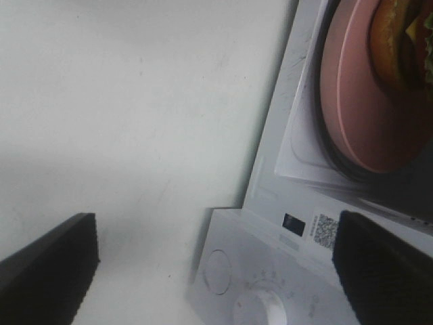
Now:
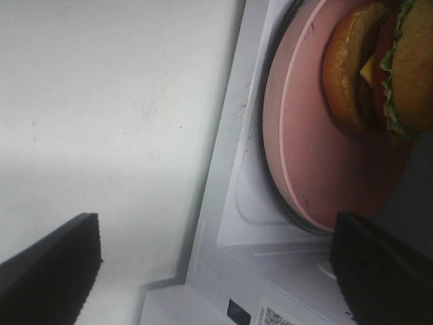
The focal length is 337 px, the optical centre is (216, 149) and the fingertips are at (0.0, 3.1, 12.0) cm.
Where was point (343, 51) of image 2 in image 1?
[391, 13]
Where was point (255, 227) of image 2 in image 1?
[305, 166]
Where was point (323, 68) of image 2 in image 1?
[372, 29]
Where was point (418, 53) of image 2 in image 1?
out of view
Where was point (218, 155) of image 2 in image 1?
[277, 101]
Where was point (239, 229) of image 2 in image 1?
[292, 164]
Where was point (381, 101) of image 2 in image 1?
[422, 56]
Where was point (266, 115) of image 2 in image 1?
[325, 63]
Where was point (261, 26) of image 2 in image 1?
out of view
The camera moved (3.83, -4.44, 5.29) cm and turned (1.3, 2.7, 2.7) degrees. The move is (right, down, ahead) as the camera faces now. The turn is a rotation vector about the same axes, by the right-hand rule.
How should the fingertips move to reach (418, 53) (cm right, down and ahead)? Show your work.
Same point in image 1: out of view, so can't triangulate
Depth by eye ≈ 21.4 cm
Right of the camera ≈ 12.7 cm
Down from the camera ≈ -6.0 cm
From the fingertips = (right, down, depth) − fingertips = (12.7, -6.0, 21.4) − (0.0, 3.1, 12.0) = (12.7, -9.1, 9.4) cm
Between the fingers? no
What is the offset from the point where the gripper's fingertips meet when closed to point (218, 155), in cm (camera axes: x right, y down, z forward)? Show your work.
Same point in image 1: (277, 101)
Lens distortion: small
With the camera's turn undone = (277, 101) rotated by (-1.3, -2.7, -2.7) degrees = (258, 107)
Shift in y = 107 − 155 = -48 px
Pixels from centre = 107 − 149 = -42 px
Depth = (focal length × move down − pixels from centre × move ahead) ÷ shift = (337 × (-4.44) − (-42) × 5.29) ÷ (-48) = (-1496.28 − (-222.18)) ÷ (-48) = -1274.1 ÷ (-48) = 26.5 cm
Right of the camera = (x − centre x) × depth ÷ focal length = (218 − 216) × 26.5 ÷ 337 = 0.2 cm
Down from the camera = (y − centre y) × depth ÷ focal length = (155 − 149) × 26.5 ÷ 337 = 0.5 cm
From the fingertips = (right, down, depth) − fingertips = (0.2, 0.5, 26.5) − (0.0, 3.1, 12.0) = (0.2, -2.6, 14.5) cm
Between the fingers? no
